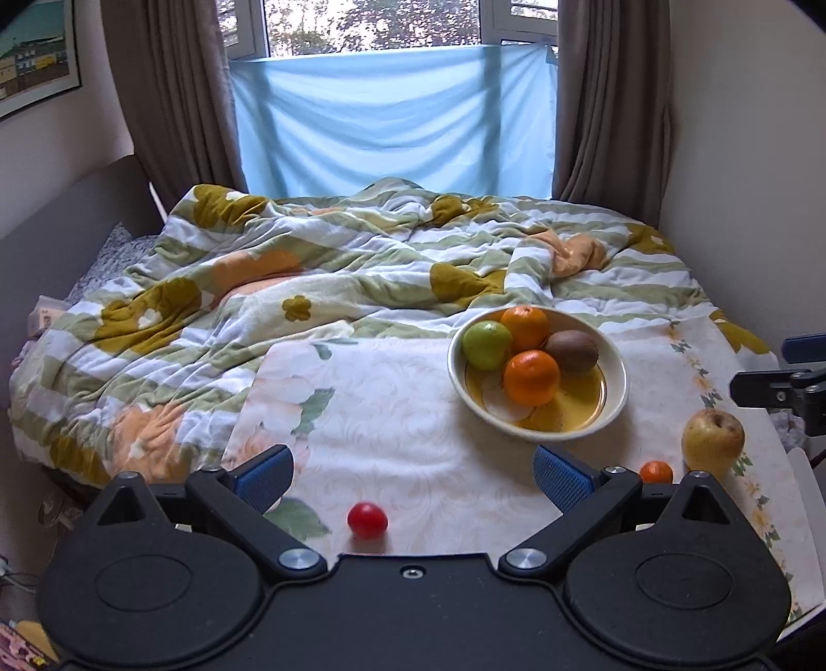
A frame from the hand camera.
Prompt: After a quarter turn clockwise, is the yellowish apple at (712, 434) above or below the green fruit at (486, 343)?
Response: below

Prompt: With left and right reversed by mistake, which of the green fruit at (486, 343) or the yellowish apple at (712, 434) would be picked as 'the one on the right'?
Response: the green fruit

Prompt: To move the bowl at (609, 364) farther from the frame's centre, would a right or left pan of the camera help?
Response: left

